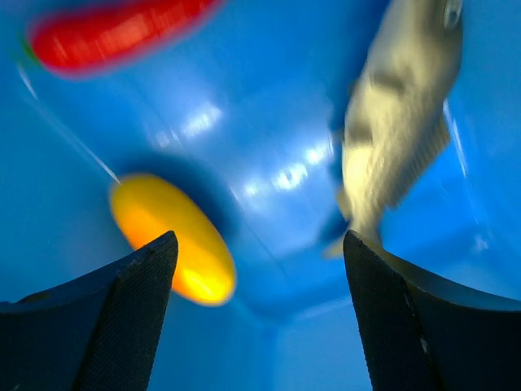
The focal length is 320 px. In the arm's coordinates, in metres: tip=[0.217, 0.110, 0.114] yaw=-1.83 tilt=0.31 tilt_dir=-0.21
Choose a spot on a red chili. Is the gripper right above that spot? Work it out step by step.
Red chili: pixel (93, 38)
Spot straight below the gripper: (259, 150)
Error right in the picture ≈ -0.085 m
Error up in the picture ≈ 0.077 m
Picture right, in the arm's axes = (cos(yaw), sin(yaw)) = (cos(-1.83), sin(-1.83)) = (-0.256, -0.967)
Picture up, in the arm's axes = (-sin(yaw), cos(yaw)) = (0.967, -0.256)
Move = error right · picture right + error up · picture up = -0.085 · (-0.256, -0.967) + 0.077 · (0.967, -0.256) = (0.096, 0.062) m
New position = tip + move = (0.217, 0.110) + (0.096, 0.062) = (0.313, 0.172) m
Length of the move = √(0.096² + 0.062²) = 0.114 m
Lined up (within 0.02 m)? 0.114 ≥ 0.02, so no
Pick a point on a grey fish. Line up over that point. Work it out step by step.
Grey fish: pixel (395, 132)
Spot straight below the gripper: (259, 150)
Error right in the picture ≈ 0.078 m
Error up in the picture ≈ 0.029 m
Picture right, in the arm's axes = (cos(yaw), sin(yaw)) = (cos(-1.83), sin(-1.83)) = (-0.256, -0.967)
Picture up, in the arm's axes = (-sin(yaw), cos(yaw)) = (0.967, -0.256)
Move = error right · picture right + error up · picture up = 0.078 · (-0.256, -0.967) + 0.029 · (0.967, -0.256) = (0.008, -0.083) m
New position = tip + move = (0.217, 0.110) + (0.008, -0.083) = (0.225, 0.027) m
Length of the move = √(0.008² + (-0.083)²) = 0.083 m
Lined up already (within 0.02 m)? 0.083 ≥ 0.02, so no
